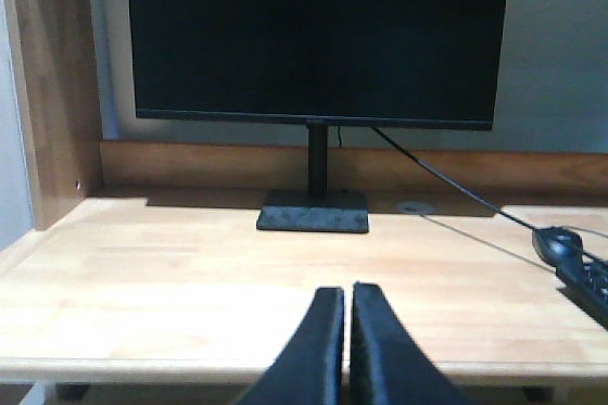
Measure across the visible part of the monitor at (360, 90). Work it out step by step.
Physical span ≈ 53.4 cm
Endpoints: (134, 90), (495, 90)
Span in the image = 495 − 134 = 361 px
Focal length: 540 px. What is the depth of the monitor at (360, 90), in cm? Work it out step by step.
Distance from the camera = focal length × physical span / span in the image = 540 × 53.4 / 361 = 79.9 cm
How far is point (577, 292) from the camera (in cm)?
63.9
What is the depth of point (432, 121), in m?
0.821
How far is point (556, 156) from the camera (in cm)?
101.9
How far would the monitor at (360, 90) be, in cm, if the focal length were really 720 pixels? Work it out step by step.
Distance from the camera = focal length × physical span / span in the image = 720 × 53.4 / 361 = 106.5 cm
